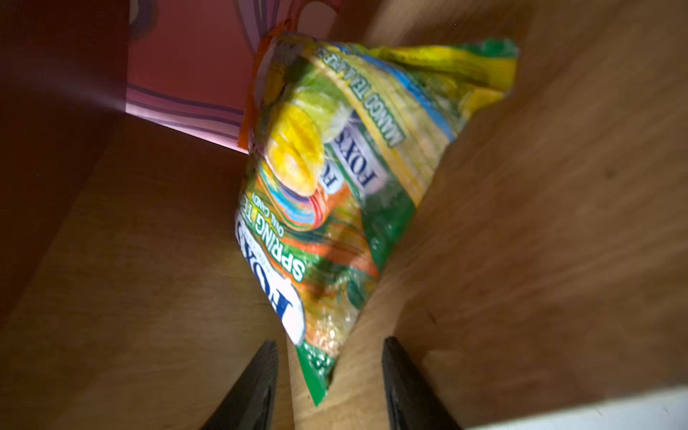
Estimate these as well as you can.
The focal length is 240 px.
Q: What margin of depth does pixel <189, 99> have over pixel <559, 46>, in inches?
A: 6.6 inches
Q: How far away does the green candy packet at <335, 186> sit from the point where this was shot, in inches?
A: 3.9 inches
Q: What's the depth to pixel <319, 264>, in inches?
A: 4.2 inches
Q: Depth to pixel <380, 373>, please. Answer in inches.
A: 4.0 inches
